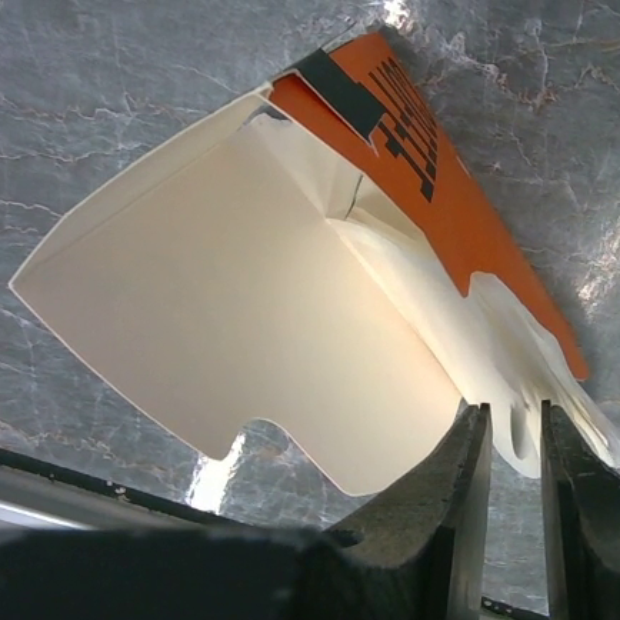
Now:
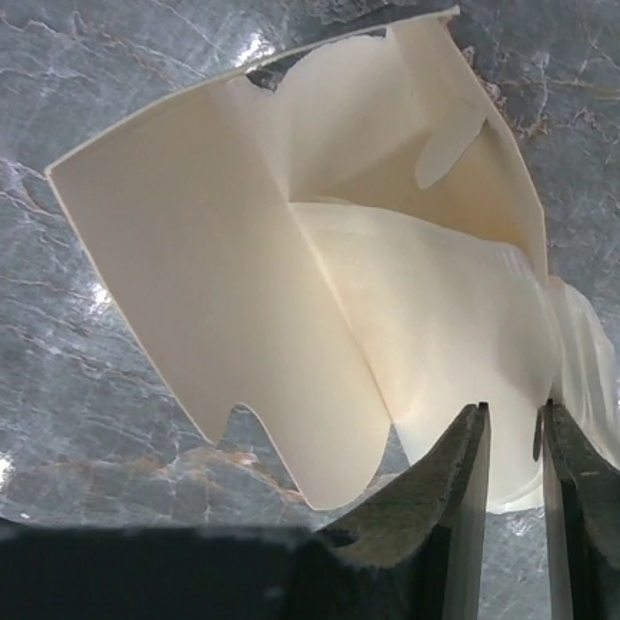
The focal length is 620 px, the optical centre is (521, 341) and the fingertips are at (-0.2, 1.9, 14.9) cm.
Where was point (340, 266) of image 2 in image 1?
[379, 269]
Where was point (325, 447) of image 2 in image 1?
[361, 440]
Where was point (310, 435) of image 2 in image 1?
[345, 435]
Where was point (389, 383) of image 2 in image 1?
[442, 366]
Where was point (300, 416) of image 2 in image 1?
[332, 416]
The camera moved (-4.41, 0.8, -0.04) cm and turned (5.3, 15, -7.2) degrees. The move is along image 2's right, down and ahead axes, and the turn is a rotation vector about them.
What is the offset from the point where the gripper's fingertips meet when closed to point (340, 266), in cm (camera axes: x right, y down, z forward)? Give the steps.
In image 1: (379, 269)
Lens distortion: small
Corrected for the turn = (379, 269) rotated by (-5.3, -15, 7.2) degrees = (203, 293)
Disparity in x = 203 - 340 = -137 px
Pixels from centre = 203 - 521 = -318 px
Depth = (focal length * move right - pixels from centre * move ahead) / disparity = (620 * (-4.41) - (-318) * (-0.04)) / (-137) = (-2734.2 - 12.72) / (-137) = -2746.92 / (-137) = 20.1 cm
Right of the camera = (x - centre x) * depth / focal length = (340 - 521) * 20.1 / 620 = -5.9 cm
Down from the camera = (y - centre y) * depth / focal length = (266 - 341) * 20.1 / 620 = -2.4 cm
From the fingertips = (right, down, depth) - fingertips = (-5.9, -2.4, 20.1) - (-0.2, 1.9, 14.9) = (-5.7, -4.3, 5.2) cm
Between the fingers? no
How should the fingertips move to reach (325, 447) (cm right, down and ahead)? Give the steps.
In image 1: (361, 440)
Lens distortion: small
Corrected for the turn = (361, 440) rotated by (-5.3, -15, 7.2) degrees = (148, 480)
Disparity in x = 148 - 325 = -177 px
Pixels from centre = 148 - 521 = -373 px
Depth = (focal length * move right - pixels from centre * move ahead) / disparity = (620 * (-4.41) - (-373) * (-0.04)) / (-177) = (-2734.2 - 14.92) / (-177) = -2749.12 / (-177) = 15.5 cm
Right of the camera = (x - centre x) * depth / focal length = (325 - 521) * 15.5 / 620 = -4.9 cm
Down from the camera = (y - centre y) * depth / focal length = (447 - 341) * 15.5 / 620 = 2.6 cm
From the fingertips = (right, down, depth) - fingertips = (-4.9, 2.6, 15.5) - (-0.2, 1.9, 14.9) = (-4.7, 0.7, 0.6) cm
Between the fingers? maybe
